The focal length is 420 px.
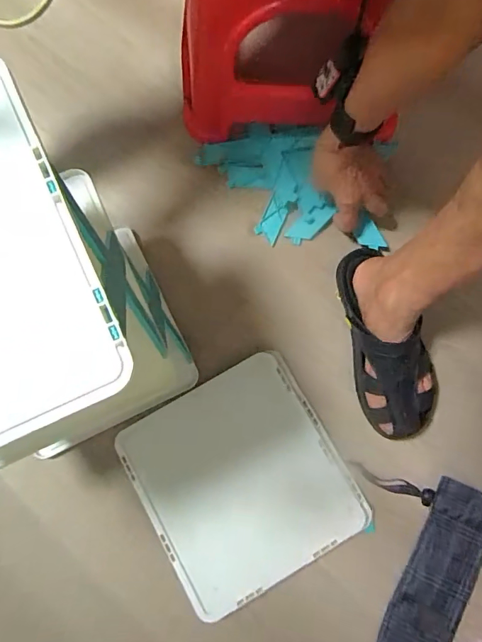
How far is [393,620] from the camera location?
0.509 meters

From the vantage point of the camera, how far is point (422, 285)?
0.439 m

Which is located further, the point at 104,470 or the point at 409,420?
the point at 104,470

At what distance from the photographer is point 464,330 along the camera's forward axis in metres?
0.585

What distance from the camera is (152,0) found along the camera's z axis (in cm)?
67.8

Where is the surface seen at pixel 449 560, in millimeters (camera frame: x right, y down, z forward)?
(250, 288, 510)

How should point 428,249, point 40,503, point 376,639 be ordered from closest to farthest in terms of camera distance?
point 428,249
point 376,639
point 40,503

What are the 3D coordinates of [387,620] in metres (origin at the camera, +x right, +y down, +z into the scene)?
(0.176, 0.360, 0.510)

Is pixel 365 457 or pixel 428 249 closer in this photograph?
pixel 428 249

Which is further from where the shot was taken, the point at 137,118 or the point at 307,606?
the point at 137,118

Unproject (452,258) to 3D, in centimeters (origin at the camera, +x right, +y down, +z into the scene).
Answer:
(19.6, -5.8, 39.2)

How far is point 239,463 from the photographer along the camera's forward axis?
55.9cm

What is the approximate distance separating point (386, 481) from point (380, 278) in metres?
0.269

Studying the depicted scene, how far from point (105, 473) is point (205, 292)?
0.328m

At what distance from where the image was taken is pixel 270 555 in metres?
0.531

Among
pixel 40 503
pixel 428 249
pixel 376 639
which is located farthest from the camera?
pixel 40 503

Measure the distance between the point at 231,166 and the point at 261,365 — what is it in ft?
0.979

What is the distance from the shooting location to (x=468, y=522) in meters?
0.517

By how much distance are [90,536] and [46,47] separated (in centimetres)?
75.5

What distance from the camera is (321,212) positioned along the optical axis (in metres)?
0.604

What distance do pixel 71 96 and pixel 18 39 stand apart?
12.7cm

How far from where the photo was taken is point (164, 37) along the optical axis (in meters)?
0.667

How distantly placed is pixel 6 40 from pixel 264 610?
2.924 ft
